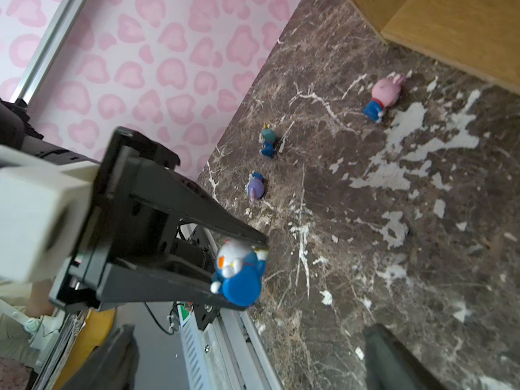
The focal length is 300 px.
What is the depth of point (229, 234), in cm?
16.5
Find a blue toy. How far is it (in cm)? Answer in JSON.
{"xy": [241, 261], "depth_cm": 15.2}
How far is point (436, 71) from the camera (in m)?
0.305
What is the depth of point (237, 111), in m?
0.725
